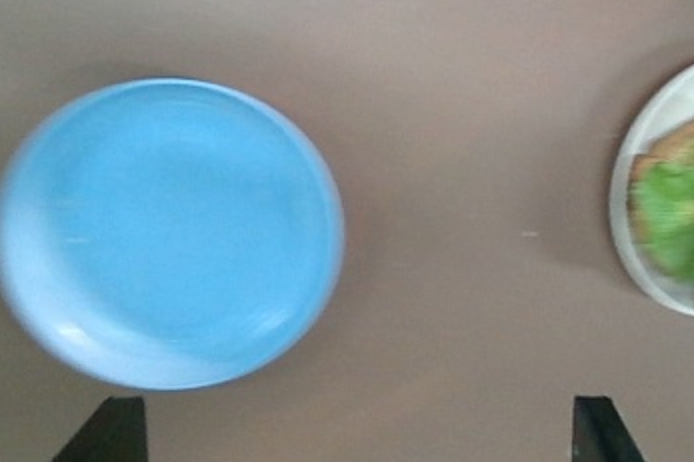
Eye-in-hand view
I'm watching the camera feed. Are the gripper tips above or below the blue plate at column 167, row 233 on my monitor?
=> below
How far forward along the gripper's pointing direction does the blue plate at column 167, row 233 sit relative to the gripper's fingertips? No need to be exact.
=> 32 cm
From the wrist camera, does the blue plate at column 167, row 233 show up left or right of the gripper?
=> left
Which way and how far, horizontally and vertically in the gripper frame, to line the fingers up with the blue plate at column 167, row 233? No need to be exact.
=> left by 14 cm, down by 3 cm
